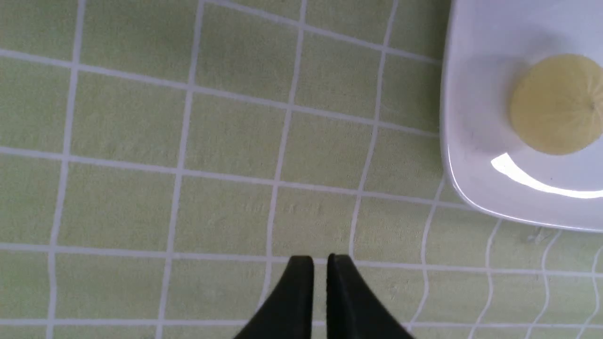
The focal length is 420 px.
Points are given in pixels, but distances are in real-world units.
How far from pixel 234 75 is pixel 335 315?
5.49 inches

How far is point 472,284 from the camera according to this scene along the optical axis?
0.274 meters

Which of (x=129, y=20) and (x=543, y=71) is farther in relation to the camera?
(x=543, y=71)

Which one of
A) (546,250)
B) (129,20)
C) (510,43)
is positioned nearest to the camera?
(129,20)

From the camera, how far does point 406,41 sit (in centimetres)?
23.1

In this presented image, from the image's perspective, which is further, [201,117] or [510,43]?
[510,43]

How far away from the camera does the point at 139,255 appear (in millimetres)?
205

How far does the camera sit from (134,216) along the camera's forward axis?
201 mm

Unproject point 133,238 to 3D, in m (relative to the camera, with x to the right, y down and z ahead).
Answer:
(-0.081, 0.030, 0.203)

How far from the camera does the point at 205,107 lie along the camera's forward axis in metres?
0.203

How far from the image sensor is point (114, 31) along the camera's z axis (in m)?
0.186

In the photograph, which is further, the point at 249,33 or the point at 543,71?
the point at 543,71

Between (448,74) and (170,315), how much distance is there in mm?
187

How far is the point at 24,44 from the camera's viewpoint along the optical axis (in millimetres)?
176

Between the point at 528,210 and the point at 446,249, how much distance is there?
0.057m

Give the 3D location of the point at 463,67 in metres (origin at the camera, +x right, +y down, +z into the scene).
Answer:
(0.086, -0.058, 0.230)

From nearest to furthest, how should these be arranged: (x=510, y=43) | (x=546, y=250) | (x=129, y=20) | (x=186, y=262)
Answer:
(x=129, y=20), (x=186, y=262), (x=510, y=43), (x=546, y=250)

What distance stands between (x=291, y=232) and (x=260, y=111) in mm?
66

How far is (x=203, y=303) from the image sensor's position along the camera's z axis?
0.718 feet

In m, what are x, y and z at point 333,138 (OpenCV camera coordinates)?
(0.016, -0.019, 0.226)

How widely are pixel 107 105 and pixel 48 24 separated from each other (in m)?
0.039

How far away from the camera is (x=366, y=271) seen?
0.810 feet

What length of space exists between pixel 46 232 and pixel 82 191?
0.024 m
